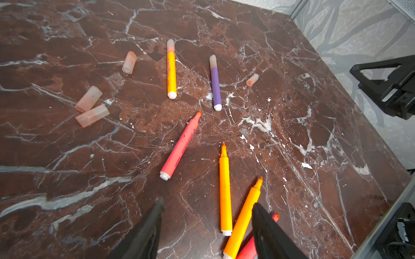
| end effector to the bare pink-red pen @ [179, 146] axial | 0.12 m |
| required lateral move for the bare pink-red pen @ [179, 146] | left |
